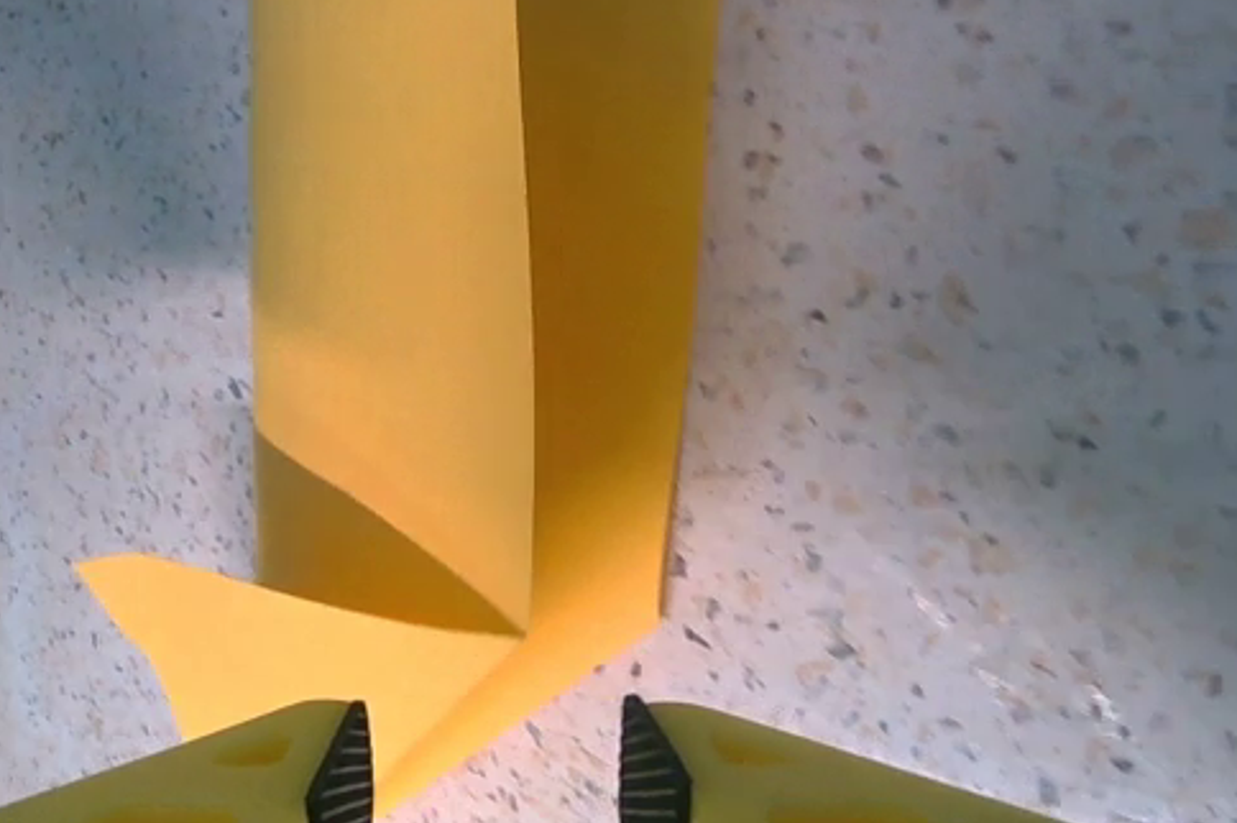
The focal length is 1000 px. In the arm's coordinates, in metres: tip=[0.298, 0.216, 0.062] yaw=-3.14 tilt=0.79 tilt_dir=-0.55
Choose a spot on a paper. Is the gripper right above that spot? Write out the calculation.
Paper: at (481, 93)
Where the gripper would land: (758, 609)
Error right in the image ≈ -0.023 m
Error up in the image ≈ 0.066 m
Image right, in the arm's axes = (cos(yaw), sin(yaw)) = (cos(-3.14), sin(-3.14)) = (-1.000, -0.002)
Image up, in the arm's axes = (-sin(yaw), cos(yaw)) = (0.002, -1.000)
Move = error right * image right + error up * image up = -0.023 * (-1.000, -0.002) + 0.066 * (0.002, -1.000) = (0.023, -0.066) m
Goal = tip + move = (0.298, 0.216) + (0.023, -0.066) = (0.321, 0.150) m
Distance to move = sqrt(0.023^2 + (-0.066)^2) = 0.070 m
Lined up (within 0.02 m)? 0.070 >= 0.02, so no
